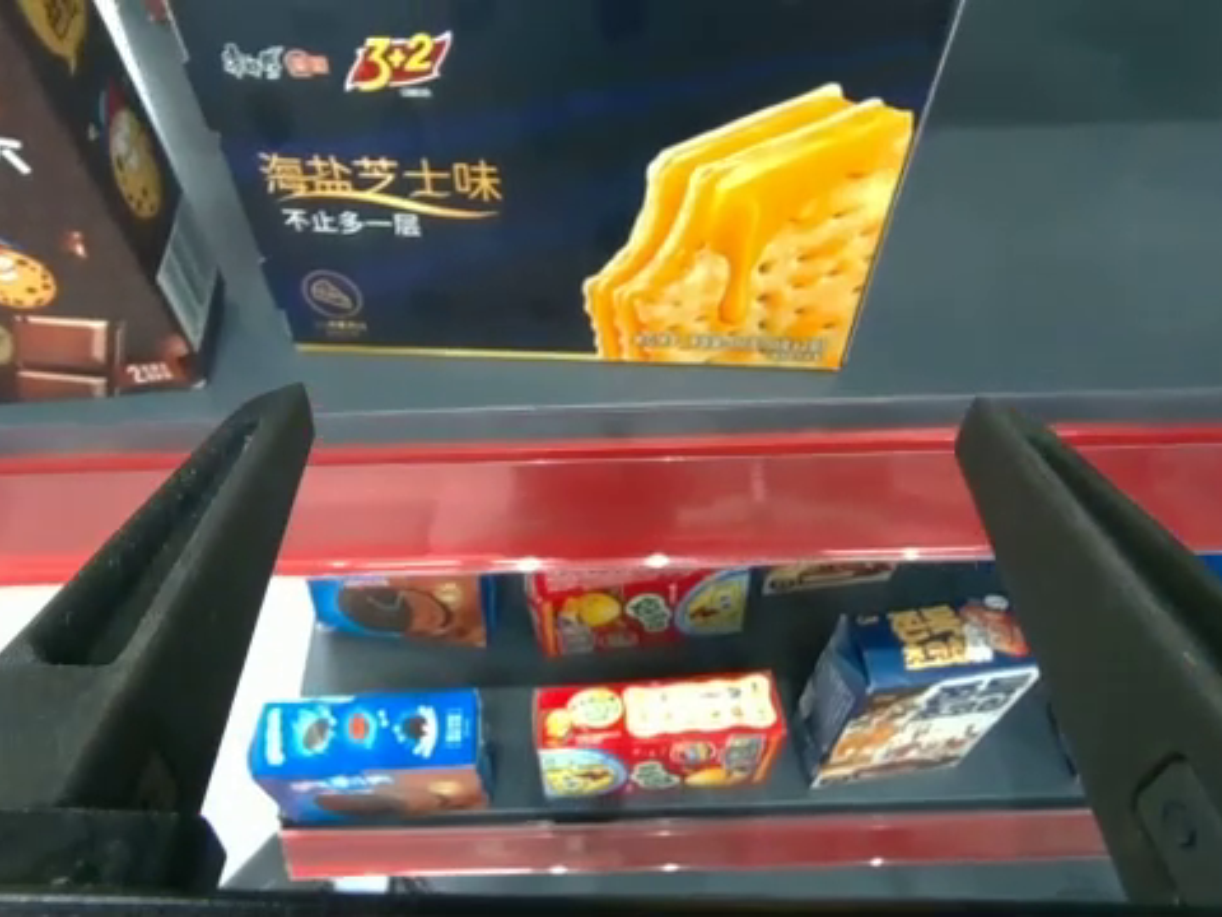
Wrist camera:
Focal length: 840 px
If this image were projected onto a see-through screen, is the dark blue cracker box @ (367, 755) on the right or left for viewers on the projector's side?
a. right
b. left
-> b
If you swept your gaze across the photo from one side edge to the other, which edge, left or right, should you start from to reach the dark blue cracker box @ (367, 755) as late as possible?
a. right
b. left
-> a
